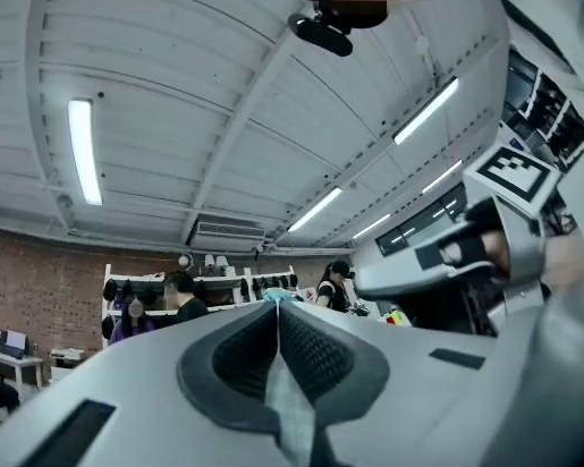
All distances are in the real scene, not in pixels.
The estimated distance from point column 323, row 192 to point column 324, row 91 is 176 cm.
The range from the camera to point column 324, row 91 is 145 cm.
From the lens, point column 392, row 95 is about 163 cm away.
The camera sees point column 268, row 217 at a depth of 334 cm.
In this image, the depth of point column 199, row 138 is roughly 150 cm.
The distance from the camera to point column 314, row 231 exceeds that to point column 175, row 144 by 325 cm.
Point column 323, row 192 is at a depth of 304 cm.
